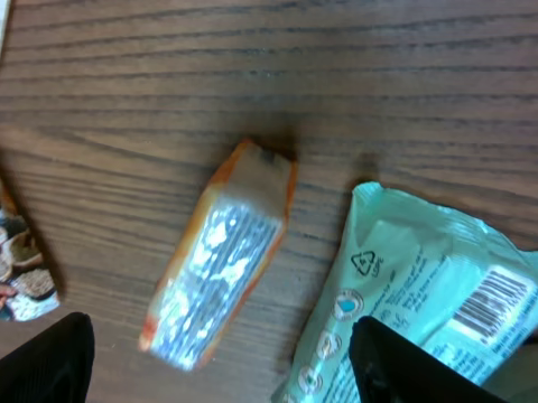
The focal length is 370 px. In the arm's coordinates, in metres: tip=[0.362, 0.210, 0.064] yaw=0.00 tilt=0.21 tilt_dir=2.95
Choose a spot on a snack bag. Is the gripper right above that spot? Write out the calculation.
Snack bag: at (230, 242)
Going straight down, the gripper lands at: (238, 289)
Error right in the image ~ -0.002 m
Error up in the image ~ 0.017 m
Image right, in the arm's axes = (cos(yaw), sin(yaw)) = (cos(0.00), sin(0.00)) = (1.000, 0.000)
Image up, in the arm's axes = (-sin(yaw), cos(yaw)) = (0.000, 1.000)
Move = error right * image right + error up * image up = -0.002 * (1.000, 0.000) + 0.017 * (0.000, 1.000) = (-0.002, 0.017) m
Target = tip + move = (0.362, 0.210) + (-0.002, 0.017) = (0.360, 0.227) m
Distance to move = sqrt((-0.002)**2 + 0.017**2) = 0.017 m
Lined up (within 0.02 m)? 0.017 < 0.02, so yes
